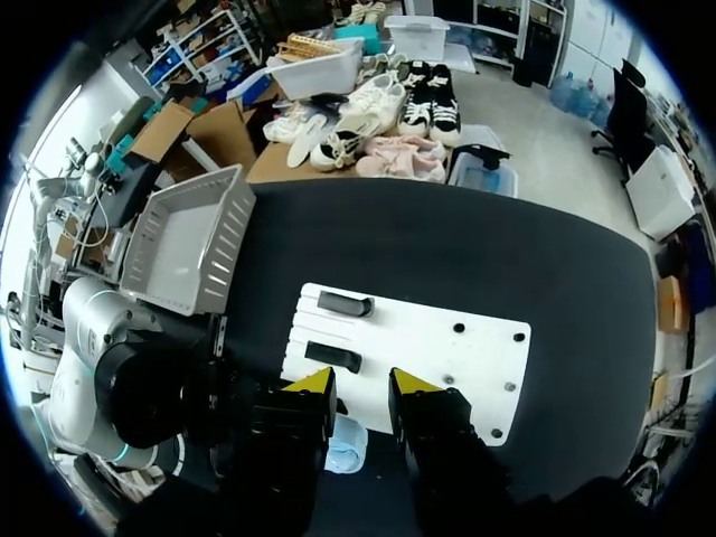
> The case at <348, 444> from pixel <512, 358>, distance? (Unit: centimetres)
roughly 22.7 cm
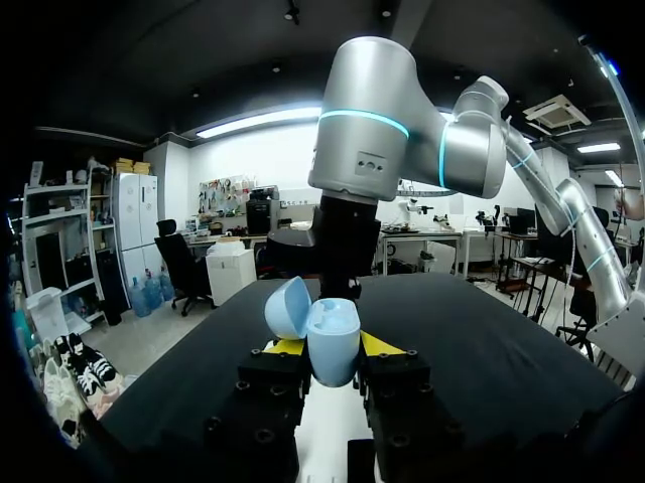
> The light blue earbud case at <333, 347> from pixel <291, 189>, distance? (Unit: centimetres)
roughly 314.7 cm
